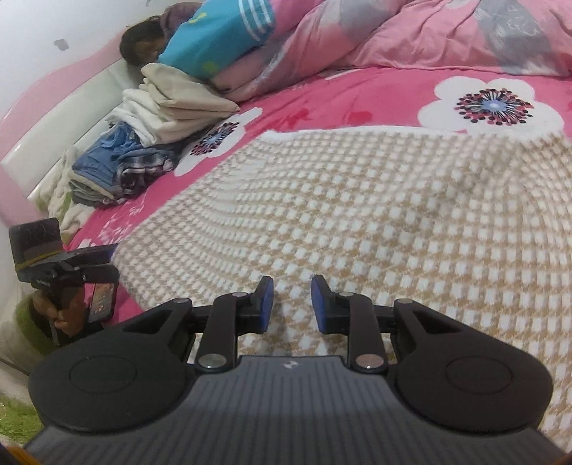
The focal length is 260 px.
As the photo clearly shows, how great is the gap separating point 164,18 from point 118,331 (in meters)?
1.257

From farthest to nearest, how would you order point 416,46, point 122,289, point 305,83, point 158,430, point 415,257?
point 305,83 → point 416,46 → point 122,289 → point 415,257 → point 158,430

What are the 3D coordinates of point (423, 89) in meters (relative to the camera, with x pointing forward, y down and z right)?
(0.399, -0.237, 0.242)

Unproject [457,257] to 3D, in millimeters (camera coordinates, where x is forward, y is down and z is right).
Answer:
(123, 20, 90)

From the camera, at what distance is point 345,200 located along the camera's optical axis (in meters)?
0.182

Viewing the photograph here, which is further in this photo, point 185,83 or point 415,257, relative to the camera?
point 185,83

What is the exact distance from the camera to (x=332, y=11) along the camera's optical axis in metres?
0.496

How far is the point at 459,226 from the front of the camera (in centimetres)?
13.2

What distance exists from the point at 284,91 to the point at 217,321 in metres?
0.688

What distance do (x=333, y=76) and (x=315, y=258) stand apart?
1.995ft

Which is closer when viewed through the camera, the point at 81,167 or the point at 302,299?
the point at 302,299

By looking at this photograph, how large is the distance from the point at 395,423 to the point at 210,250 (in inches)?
8.22

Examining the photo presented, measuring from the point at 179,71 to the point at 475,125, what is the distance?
2.431 feet

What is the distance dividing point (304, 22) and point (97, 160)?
2.194 ft

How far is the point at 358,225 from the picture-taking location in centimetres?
16.3

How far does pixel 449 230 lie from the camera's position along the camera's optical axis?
134 mm

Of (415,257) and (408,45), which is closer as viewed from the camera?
(415,257)

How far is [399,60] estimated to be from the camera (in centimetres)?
49.1

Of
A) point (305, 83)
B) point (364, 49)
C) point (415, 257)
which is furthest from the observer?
point (305, 83)

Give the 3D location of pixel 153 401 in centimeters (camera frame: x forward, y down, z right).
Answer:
(3.7, 3.5, -2.6)

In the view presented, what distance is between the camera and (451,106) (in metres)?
0.340

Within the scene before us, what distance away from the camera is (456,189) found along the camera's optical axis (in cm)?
14.5

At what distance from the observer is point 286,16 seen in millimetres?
509
